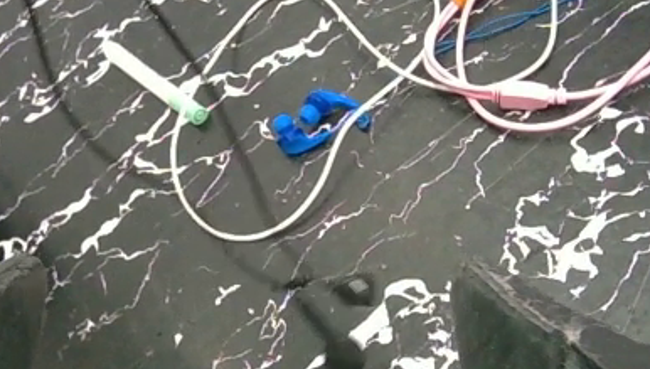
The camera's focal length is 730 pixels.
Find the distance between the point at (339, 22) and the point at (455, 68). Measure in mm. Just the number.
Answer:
93
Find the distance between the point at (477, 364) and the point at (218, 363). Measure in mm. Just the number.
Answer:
256
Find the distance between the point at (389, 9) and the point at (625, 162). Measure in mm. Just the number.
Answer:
177
